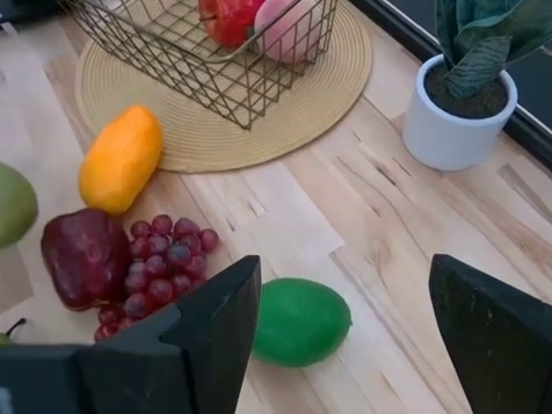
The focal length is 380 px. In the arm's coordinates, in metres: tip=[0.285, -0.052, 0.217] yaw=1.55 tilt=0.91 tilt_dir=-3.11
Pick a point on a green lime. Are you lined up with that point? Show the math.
Green lime: pixel (302, 321)
Going straight down, the gripper lands at: (339, 376)
Offset right in the image ≈ -0.026 m
Offset up in the image ≈ 0.028 m
Image right, in the arm's axes = (cos(yaw), sin(yaw)) = (cos(1.55), sin(1.55)) = (0.021, 1.000)
Image up, in the arm's axes = (-sin(yaw), cos(yaw)) = (-1.000, 0.021)
Move = offset right × image right + offset up × image up = -0.026 × (0.021, 1.000) + 0.028 × (-1.000, 0.021) = (-0.029, -0.025) m
Target = tip + move = (0.285, -0.052) + (-0.029, -0.025) = (0.256, -0.077) m
Distance to move = √((-0.029)² + (-0.025)²) = 0.038 m
Lined up (within 0.02 m)? 0.038 ≥ 0.02, so no
